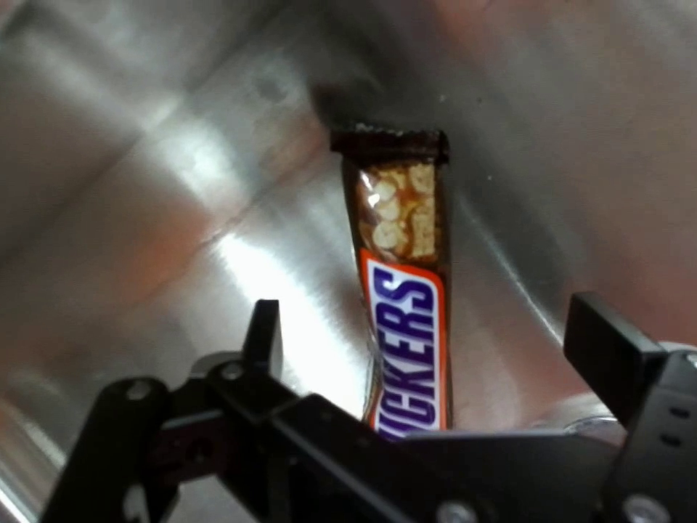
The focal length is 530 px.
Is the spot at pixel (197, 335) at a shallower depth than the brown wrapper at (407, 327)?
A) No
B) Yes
A
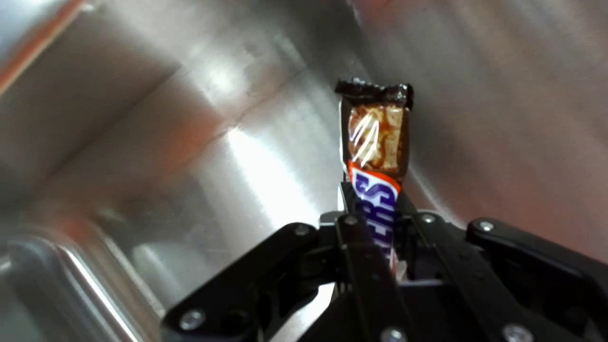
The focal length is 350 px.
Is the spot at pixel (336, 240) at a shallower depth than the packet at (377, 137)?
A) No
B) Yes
B
